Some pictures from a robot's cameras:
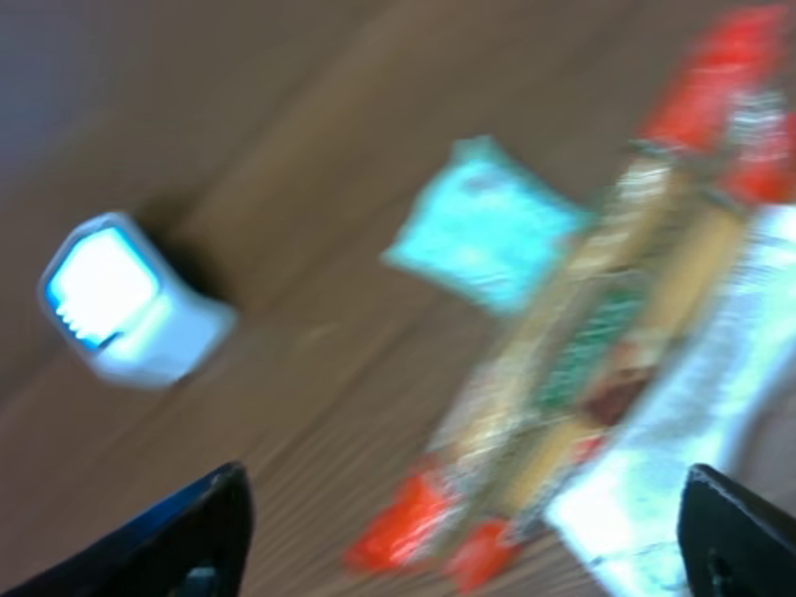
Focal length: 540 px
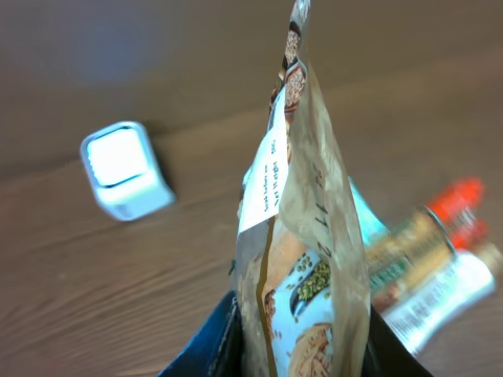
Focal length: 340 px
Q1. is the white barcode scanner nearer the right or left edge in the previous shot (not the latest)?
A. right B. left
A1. B.

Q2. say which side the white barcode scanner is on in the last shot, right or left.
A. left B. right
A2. A.

